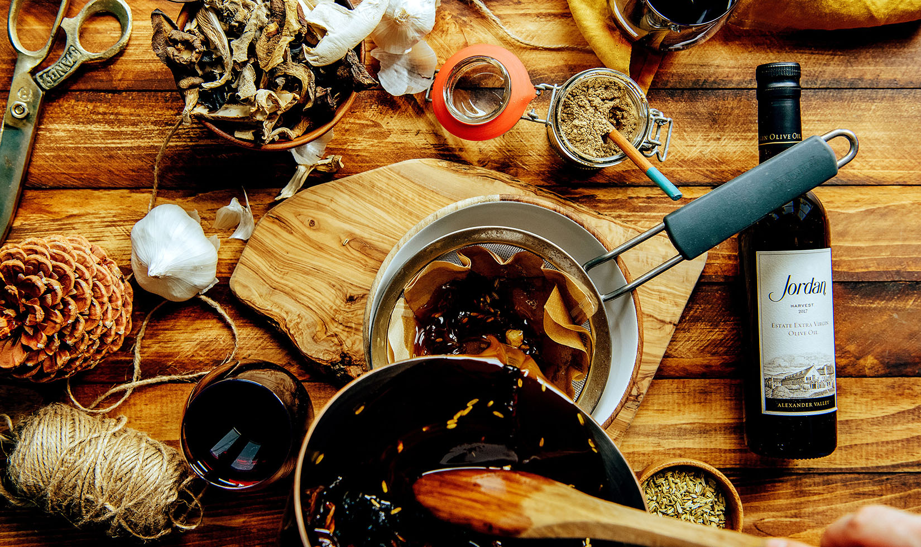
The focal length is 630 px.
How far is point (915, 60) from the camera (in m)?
0.483
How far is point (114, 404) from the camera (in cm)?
46.7
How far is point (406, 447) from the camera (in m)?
0.364
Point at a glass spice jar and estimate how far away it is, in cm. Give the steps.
Pixel: (510, 90)
Edges: (433, 83), (671, 134)
Apparent span = sqrt((671 - 433)**2 + (134 - 83)**2) = 243 px
Real span ~ 17.3 cm
Distance = focal length * real span / apparent span = 630 * 17.3 / 243 = 44.9 cm
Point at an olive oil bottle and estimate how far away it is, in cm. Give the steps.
Pixel: (788, 300)
Edges: (777, 63), (794, 457)
Apparent span = sqrt((794 - 777)**2 + (457 - 63)**2) = 394 px
Real span ~ 26.9 cm
Distance = focal length * real span / apparent span = 630 * 26.9 / 394 = 43.0 cm
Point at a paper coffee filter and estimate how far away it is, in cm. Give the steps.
Pixel: (555, 311)
Edges: (406, 287), (592, 334)
Apparent span = sqrt((592 - 406)**2 + (334 - 287)**2) = 192 px
Real span ~ 12.1 cm
Distance = focal length * real span / apparent span = 630 * 12.1 / 192 = 39.7 cm
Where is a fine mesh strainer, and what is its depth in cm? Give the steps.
Pixel: (678, 225)
Edges: (368, 335), (855, 154)
Apparent span = sqrt((855 - 368)**2 + (335 - 154)**2) = 520 px
Real span ~ 30.6 cm
Distance = focal length * real span / apparent span = 630 * 30.6 / 520 = 37.1 cm
